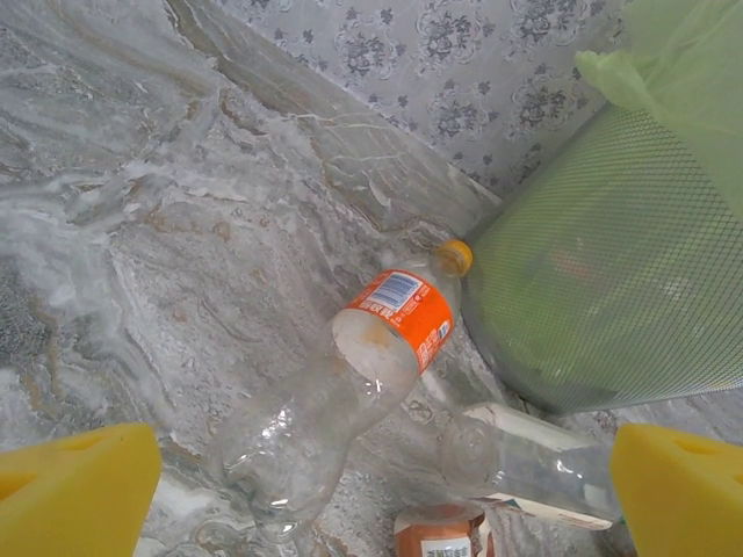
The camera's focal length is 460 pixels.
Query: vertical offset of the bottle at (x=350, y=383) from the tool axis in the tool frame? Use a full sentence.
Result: The TCP, moving up or down in gripper coordinates to center on the bottle at (x=350, y=383), needs to go 9.6 cm down.
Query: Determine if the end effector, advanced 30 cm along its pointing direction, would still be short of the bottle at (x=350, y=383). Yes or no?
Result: no
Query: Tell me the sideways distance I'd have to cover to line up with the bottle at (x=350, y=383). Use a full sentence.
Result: The left-right offset of the bottle at (x=350, y=383) with respect to the end effector is 1.9 cm left.
